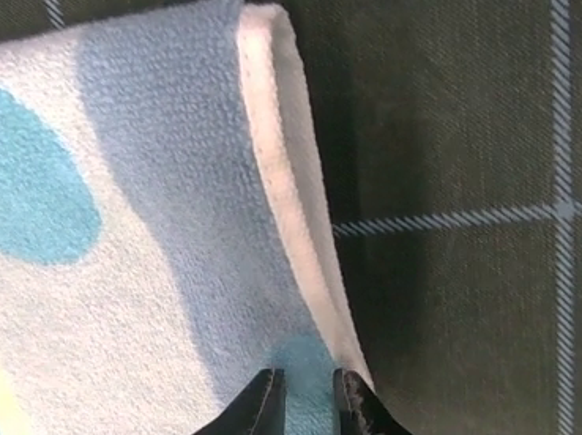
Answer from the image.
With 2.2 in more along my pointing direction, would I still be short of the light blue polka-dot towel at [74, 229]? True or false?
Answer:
false
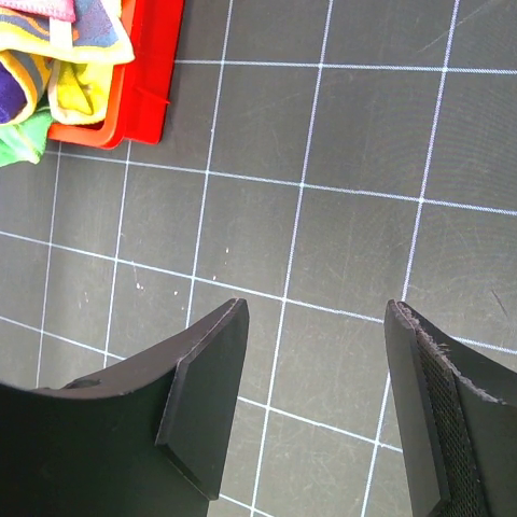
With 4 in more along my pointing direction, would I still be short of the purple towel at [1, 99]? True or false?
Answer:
true
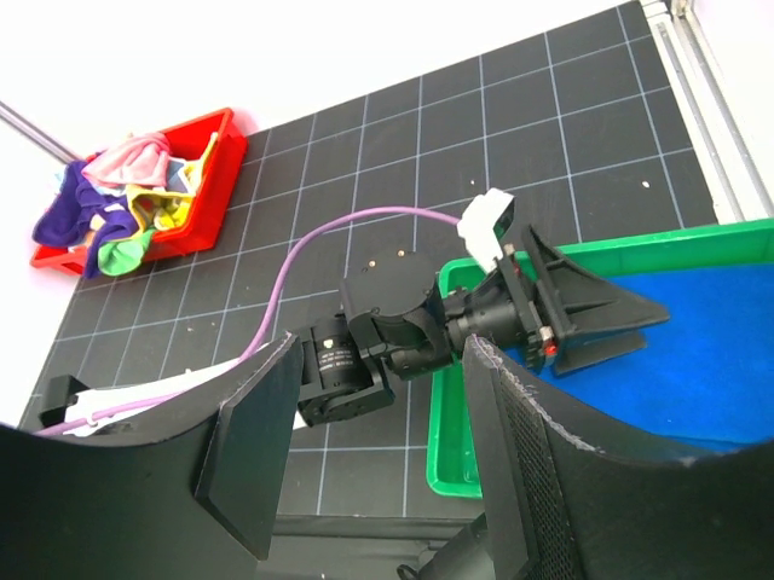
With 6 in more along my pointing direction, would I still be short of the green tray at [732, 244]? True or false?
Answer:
true
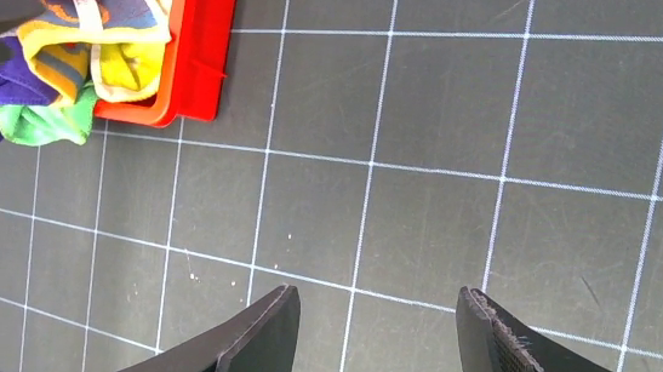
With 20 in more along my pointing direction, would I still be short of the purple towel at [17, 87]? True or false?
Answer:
false
